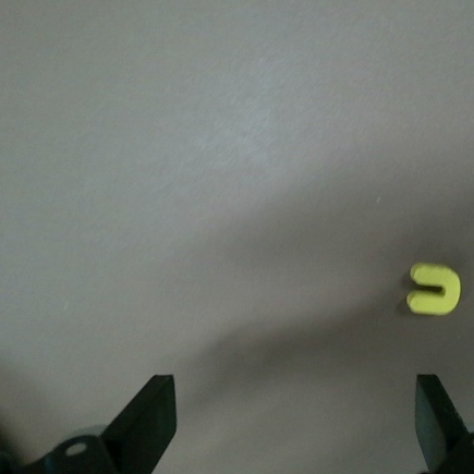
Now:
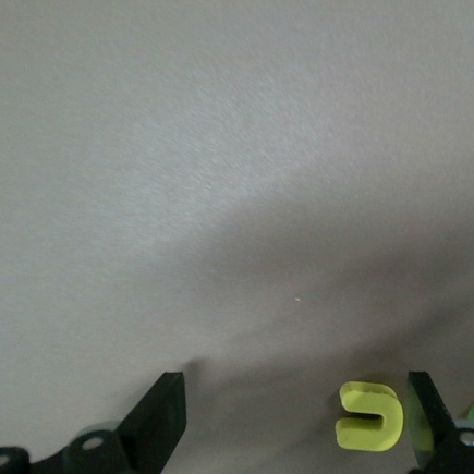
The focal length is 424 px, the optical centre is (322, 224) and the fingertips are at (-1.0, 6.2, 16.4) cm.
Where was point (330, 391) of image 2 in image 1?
[401, 271]
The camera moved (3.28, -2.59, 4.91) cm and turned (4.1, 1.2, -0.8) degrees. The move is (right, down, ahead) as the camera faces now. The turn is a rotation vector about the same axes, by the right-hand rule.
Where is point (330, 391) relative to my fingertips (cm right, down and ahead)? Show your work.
Match in image 1: (401, 271)
Lens distortion: small
Without the rotation = (401, 271) rotated by (-4.1, -1.2, 0.8) degrees = (392, 303)
Parallax in y = 303 − 391 = -88 px
Pixels from centre = 303 − 224 = 79 px
Depth = (focal length × move down − pixels from centre × move ahead) / parallax = (424 × (-2.59) − 79 × 4.91) / (-88) = (-1098.16 − 387.89) / (-88) = -1486.05 / (-88) = 16.9 cm
Right of the camera = (x − centre x) × depth / focal length = (330 − 322) × 16.9 / 424 = 0.3 cm
Down from the camera = (y − centre y) × depth / focal length = (391 − 224) × 16.9 / 424 = 6.7 cm
Offset = (right, down, depth) − fingertips = (0.3, 6.7, 16.9) − (-1.0, 6.2, 16.4) = (1.3, 0.5, 0.5) cm
Between the fingers? yes
